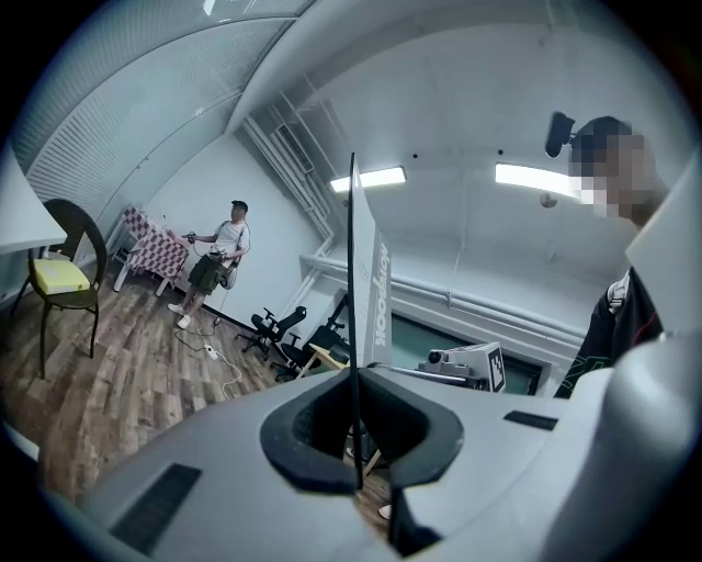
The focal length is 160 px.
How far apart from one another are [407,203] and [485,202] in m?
1.145

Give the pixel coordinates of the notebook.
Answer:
[371, 289]

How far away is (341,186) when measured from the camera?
219.8 centimetres

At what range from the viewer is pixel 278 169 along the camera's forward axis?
2.343 m

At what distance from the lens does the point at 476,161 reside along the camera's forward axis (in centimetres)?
139.6

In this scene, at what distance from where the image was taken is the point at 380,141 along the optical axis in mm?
1847

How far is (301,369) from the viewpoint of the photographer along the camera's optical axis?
2.290 m

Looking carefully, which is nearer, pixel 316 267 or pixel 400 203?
pixel 400 203

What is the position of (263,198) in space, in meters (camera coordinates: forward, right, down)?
(2.531, -1.586, -1.535)

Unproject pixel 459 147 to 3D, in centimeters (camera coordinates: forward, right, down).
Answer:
(138.8, 121.4, -158.0)

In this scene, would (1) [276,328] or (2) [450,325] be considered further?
(1) [276,328]

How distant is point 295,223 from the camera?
313.0cm

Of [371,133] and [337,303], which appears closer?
[371,133]

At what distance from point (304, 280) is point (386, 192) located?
2.394m

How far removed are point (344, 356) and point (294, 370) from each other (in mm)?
1011

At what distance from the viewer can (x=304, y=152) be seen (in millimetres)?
2113

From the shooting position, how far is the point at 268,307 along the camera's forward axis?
307.3 centimetres

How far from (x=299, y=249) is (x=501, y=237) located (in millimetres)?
3597
